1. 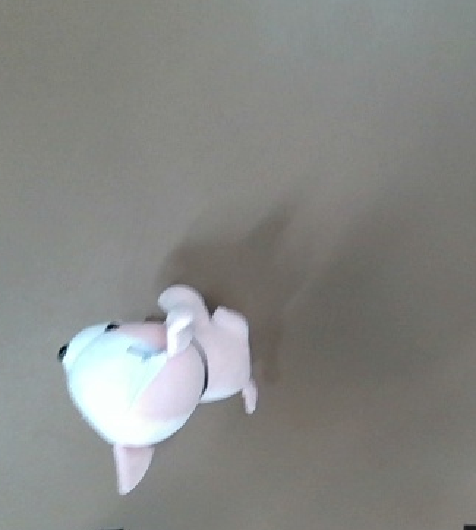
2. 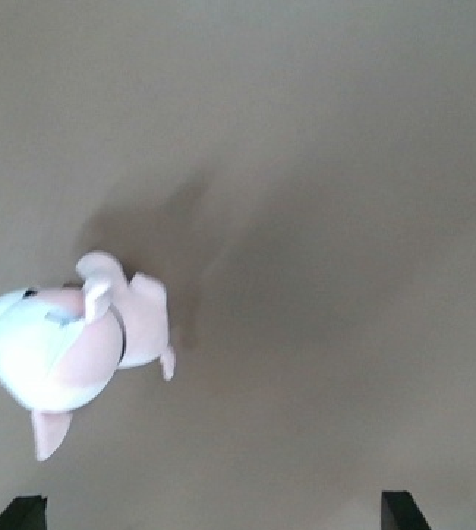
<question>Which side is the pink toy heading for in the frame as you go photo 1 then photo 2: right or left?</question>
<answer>left</answer>
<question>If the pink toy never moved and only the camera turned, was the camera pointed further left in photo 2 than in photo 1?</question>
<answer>no</answer>
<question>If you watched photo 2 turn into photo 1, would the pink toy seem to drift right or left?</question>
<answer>right</answer>
